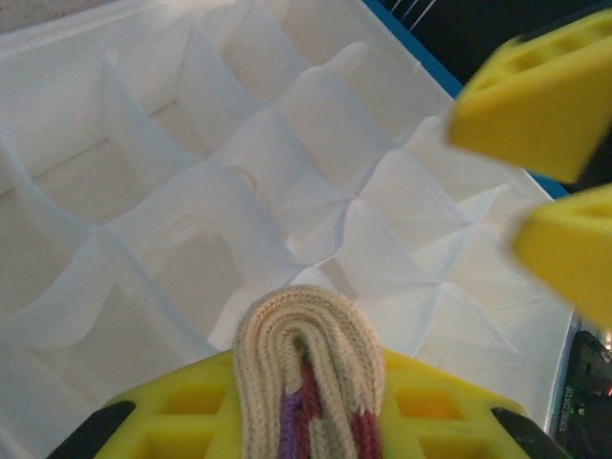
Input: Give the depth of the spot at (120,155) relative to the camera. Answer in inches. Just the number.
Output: 10.6
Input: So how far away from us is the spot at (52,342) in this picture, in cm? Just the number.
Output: 21.0
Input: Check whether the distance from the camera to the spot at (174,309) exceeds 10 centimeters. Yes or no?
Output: Yes.
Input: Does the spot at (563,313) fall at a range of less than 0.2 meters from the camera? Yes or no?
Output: No.
